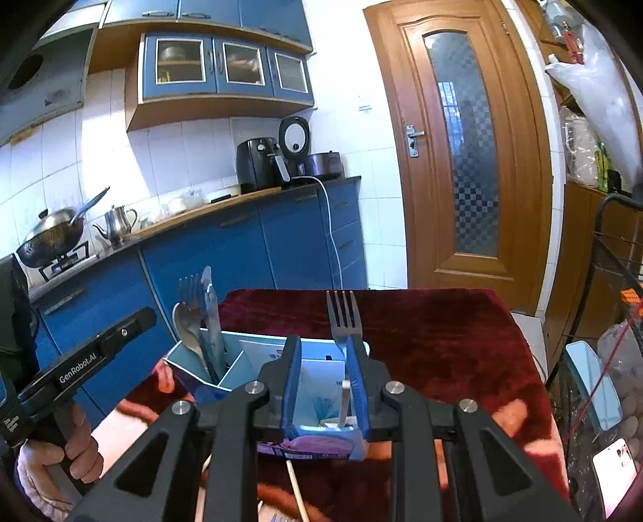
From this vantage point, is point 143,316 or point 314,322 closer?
point 143,316

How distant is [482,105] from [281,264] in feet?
4.203

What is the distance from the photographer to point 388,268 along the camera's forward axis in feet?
5.171

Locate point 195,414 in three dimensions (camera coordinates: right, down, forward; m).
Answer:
(-0.043, 0.046, 0.067)

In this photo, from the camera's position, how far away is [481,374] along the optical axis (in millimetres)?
234

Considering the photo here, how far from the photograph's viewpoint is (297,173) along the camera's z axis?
1295 mm

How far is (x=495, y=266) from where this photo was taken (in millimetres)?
1117

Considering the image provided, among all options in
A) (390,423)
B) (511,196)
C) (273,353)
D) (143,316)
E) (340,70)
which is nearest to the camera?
(390,423)

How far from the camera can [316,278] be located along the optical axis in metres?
1.239

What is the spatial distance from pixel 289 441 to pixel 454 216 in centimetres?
132.4

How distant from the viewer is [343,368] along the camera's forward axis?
0.201 metres

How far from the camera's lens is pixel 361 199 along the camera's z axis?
1.472m

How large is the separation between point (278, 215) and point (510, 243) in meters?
1.180

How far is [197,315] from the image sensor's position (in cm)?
23.5

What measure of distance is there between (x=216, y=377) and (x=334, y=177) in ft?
4.329

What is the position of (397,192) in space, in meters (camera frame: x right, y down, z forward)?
(0.434, -0.500, 1.322)

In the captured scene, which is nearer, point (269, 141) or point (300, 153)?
point (269, 141)
